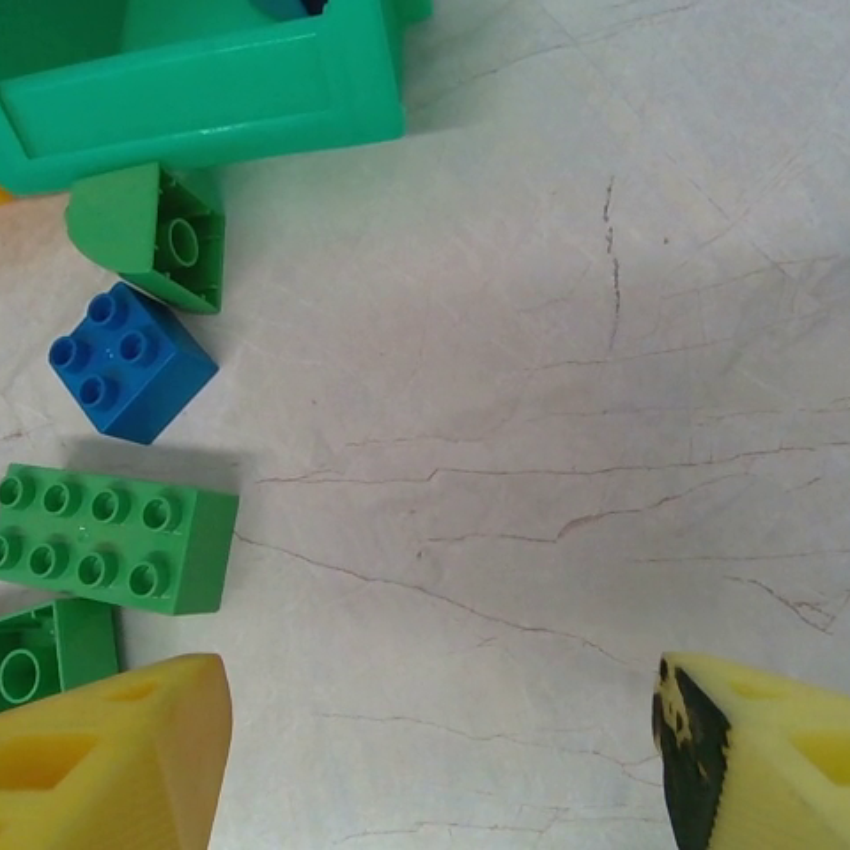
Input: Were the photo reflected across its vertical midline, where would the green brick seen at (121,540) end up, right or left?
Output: Right
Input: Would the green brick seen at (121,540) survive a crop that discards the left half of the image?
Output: No
